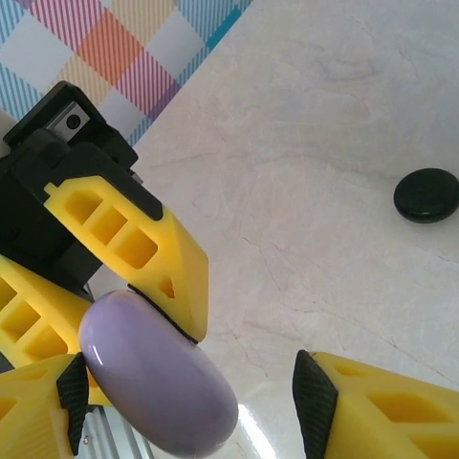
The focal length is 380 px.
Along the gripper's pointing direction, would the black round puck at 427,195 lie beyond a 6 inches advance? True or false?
True

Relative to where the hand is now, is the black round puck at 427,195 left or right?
Right

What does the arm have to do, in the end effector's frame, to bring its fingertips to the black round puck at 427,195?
7.8 inches to the right, 1.5 inches down, 8.7 inches forward

